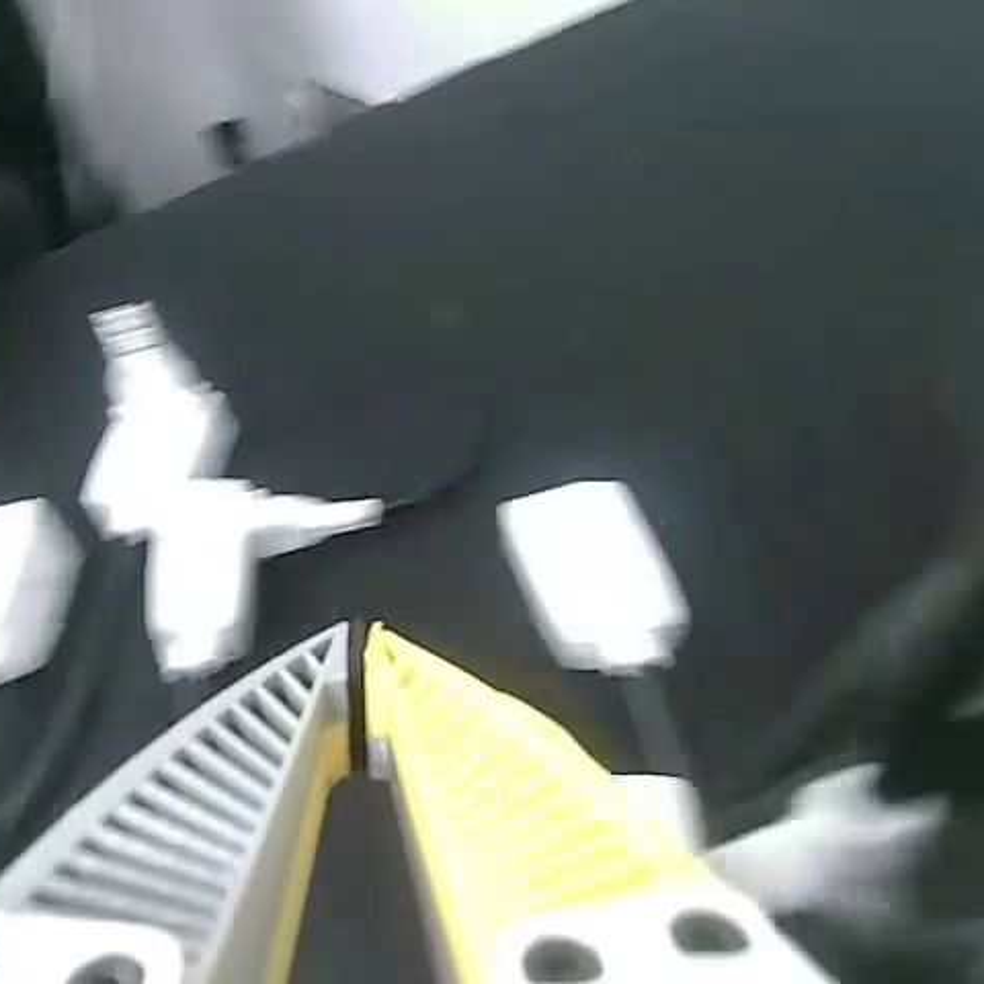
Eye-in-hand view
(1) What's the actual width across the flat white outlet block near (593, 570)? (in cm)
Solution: Roughly 4.3 centimeters.
